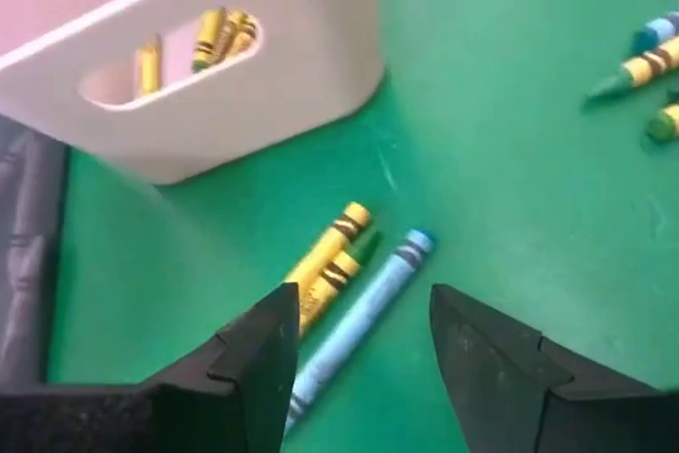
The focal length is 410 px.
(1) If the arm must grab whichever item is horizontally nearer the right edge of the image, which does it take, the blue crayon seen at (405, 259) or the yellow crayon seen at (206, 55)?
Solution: The blue crayon.
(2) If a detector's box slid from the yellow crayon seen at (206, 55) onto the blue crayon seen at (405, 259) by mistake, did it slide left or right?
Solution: Right.
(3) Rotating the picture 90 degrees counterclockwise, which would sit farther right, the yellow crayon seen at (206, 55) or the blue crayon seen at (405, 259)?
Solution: The blue crayon.
